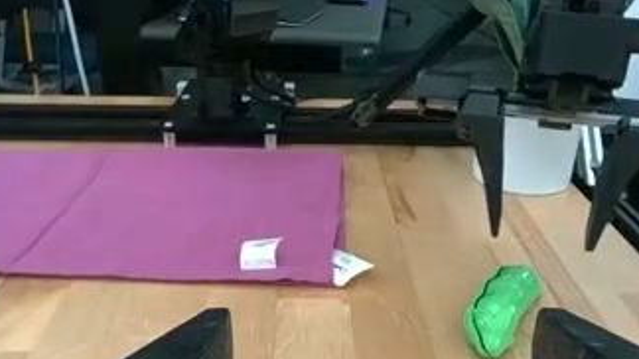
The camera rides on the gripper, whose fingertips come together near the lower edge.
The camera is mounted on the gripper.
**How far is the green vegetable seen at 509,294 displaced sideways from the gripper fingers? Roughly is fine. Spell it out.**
right by ten centimetres

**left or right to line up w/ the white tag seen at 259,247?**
left

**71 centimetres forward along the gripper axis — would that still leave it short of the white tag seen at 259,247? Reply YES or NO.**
NO

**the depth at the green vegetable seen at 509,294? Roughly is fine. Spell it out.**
thirty-nine centimetres

